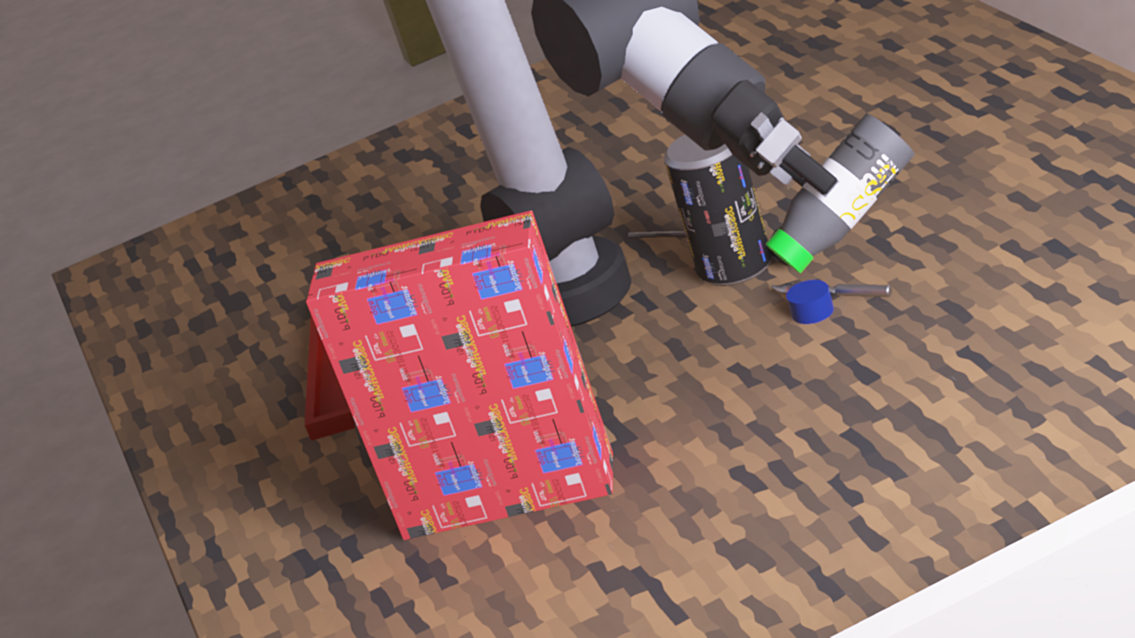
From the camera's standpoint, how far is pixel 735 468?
1482 millimetres

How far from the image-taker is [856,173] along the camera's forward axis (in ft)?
4.255

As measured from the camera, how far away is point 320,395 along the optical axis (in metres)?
1.738

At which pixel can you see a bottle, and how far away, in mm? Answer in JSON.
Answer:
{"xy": [849, 199], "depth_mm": 1298}

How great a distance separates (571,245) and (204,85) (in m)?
2.929

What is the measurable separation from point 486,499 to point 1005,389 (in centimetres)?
39.1

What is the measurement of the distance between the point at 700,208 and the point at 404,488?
35.9cm

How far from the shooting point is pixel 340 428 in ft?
5.513

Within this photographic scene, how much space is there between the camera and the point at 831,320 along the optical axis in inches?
63.59

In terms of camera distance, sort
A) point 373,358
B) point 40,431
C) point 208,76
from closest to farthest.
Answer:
point 373,358 → point 40,431 → point 208,76

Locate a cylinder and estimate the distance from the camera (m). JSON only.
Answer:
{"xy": [810, 301], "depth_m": 1.609}

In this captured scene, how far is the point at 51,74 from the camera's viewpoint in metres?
4.835

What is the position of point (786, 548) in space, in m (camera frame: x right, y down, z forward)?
(0.151, 0.158, 1.386)

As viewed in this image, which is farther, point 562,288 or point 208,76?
point 208,76

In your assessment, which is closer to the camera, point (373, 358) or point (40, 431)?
point (373, 358)

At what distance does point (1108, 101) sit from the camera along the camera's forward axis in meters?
1.791

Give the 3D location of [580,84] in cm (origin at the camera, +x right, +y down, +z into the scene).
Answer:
(0.9, -16.0, 137.1)

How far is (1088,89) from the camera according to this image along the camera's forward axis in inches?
71.64

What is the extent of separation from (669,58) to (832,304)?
367 millimetres
